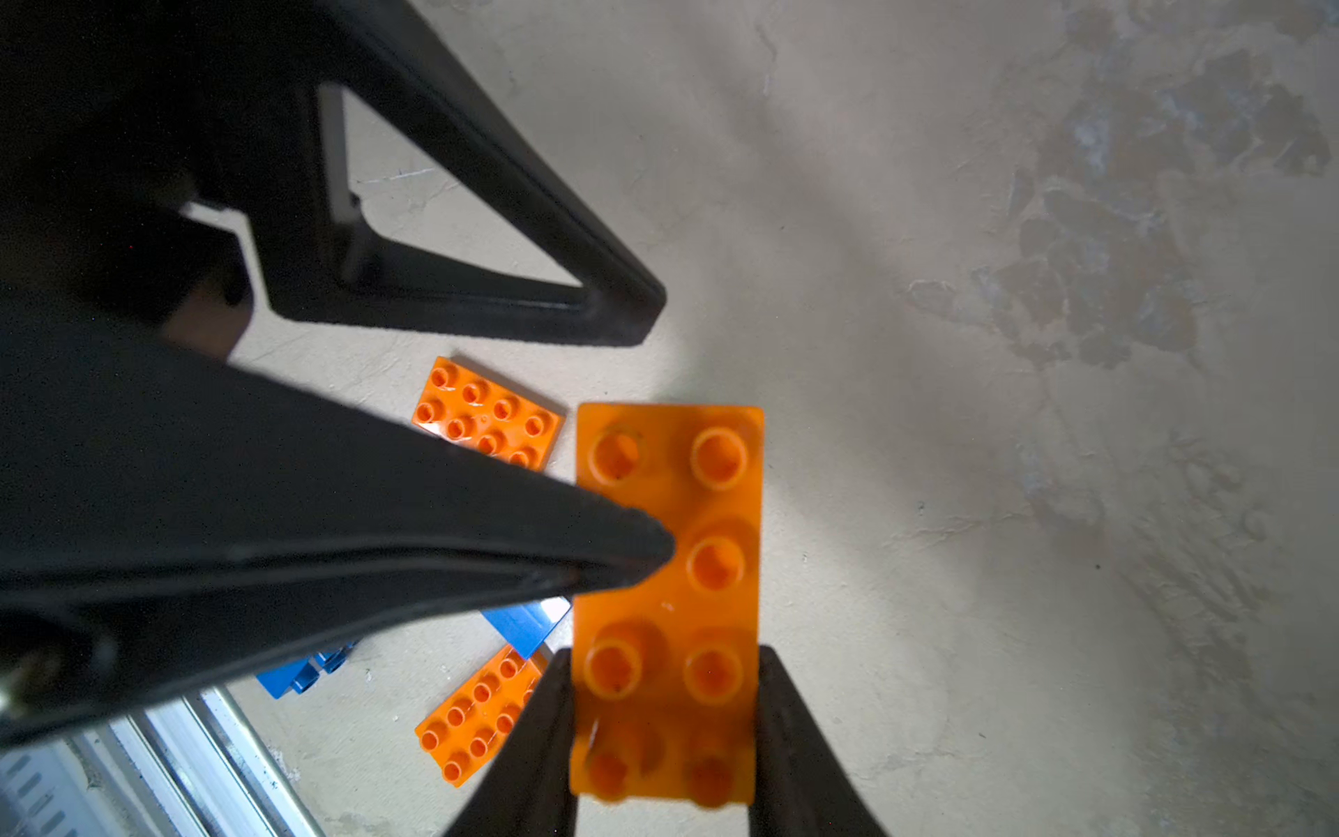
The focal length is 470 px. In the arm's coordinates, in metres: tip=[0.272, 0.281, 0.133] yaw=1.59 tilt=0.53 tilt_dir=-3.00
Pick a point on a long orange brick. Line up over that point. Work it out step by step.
Long orange brick: pixel (670, 616)
Spot straight below the gripper: (664, 683)
Offset right in the picture ≈ 0.001 m
Offset up in the picture ≈ 0.016 m
Picture right, in the arm's axes = (cos(yaw), sin(yaw)) = (cos(1.59), sin(1.59)) = (-0.019, 1.000)
Picture up, in the arm's axes = (-sin(yaw), cos(yaw)) = (-1.000, -0.019)
Move = offset right × picture right + offset up × picture up = 0.001 × (-0.019, 1.000) + 0.016 × (-1.000, -0.019) = (-0.016, 0.001) m
Goal = tip + move = (0.272, 0.281) + (-0.016, 0.001) = (0.256, 0.282) m
Distance to move = √((-0.016)² + 0.001²) = 0.016 m
Lined up to begin with (within 0.02 m)? 0.016 < 0.02, so yes
